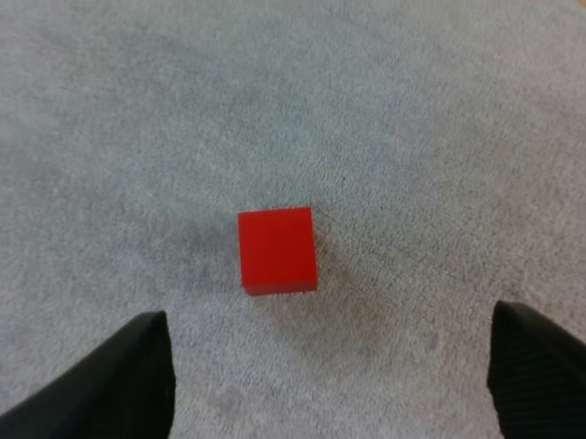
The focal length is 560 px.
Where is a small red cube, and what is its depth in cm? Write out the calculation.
Pixel: (277, 247)
Edges: (240, 255), (314, 248)
Span in the image = sqrt((314 - 240)^2 + (255 - 248)^2) = 74 px
Physical span ≈ 3.8 cm
Depth = focal length * physical span / span in the image = 560 * 3.8 / 74 = 28.8 cm
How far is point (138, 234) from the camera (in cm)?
33.0
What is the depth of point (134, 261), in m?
0.33
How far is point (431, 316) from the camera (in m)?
0.31
